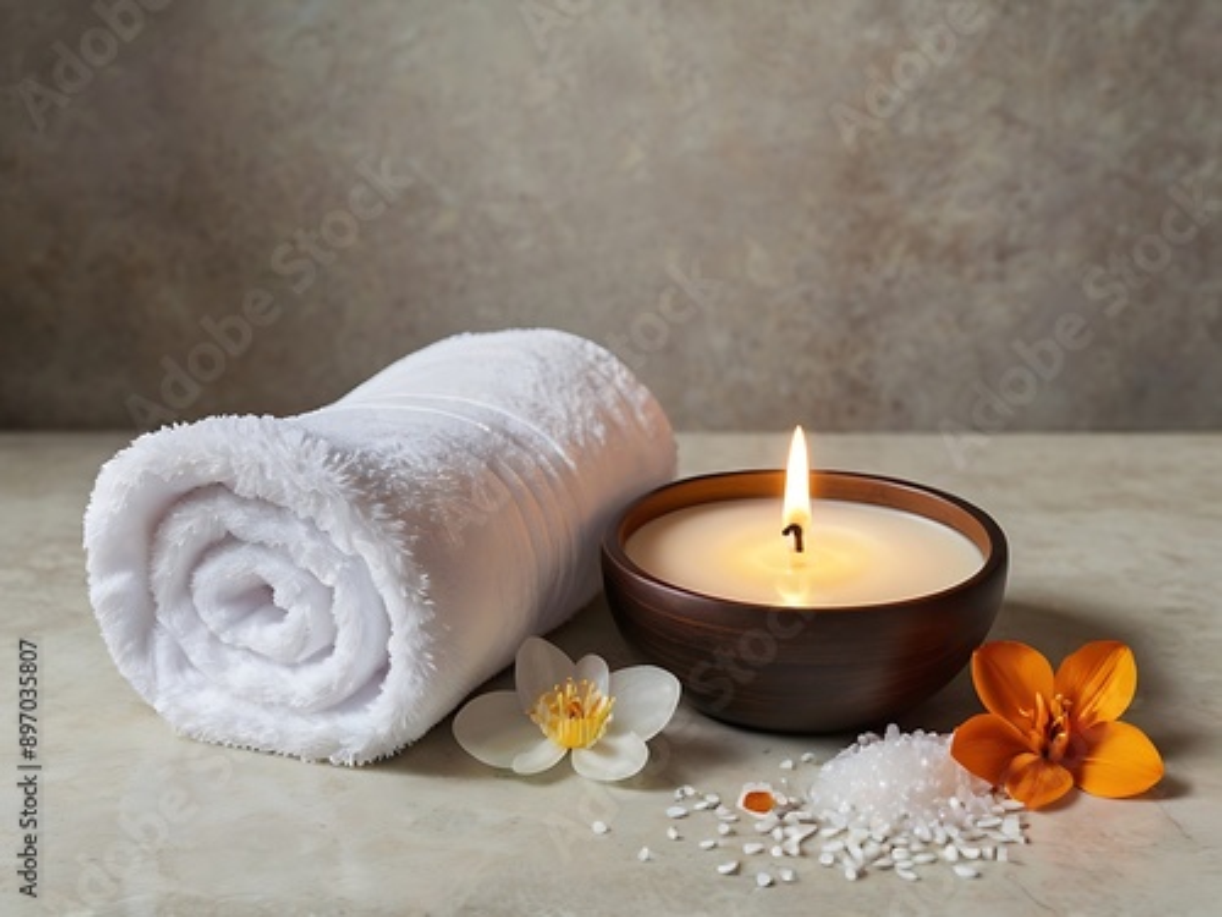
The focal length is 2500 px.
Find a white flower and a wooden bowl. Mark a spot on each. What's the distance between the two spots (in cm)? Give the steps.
White flower: pixel (570, 715), depth: about 81.0 cm
Wooden bowl: pixel (807, 639), depth: about 78.0 cm
Offset in the image plane: about 7.9 cm
Depth offset = 81.0 - 78.0 = 3.0 cm
Distance = sqrt(offset in the image plane^2 + depth offset^2) = sqrt(7.9^2 + 3.0^2) = 8.5 cm
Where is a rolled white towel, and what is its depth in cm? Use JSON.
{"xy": [370, 541], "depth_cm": 78.2}
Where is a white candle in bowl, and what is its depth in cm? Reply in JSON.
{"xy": [805, 548], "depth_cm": 84.8}
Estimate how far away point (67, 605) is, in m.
0.947
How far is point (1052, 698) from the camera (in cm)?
80.4
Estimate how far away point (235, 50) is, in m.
1.160
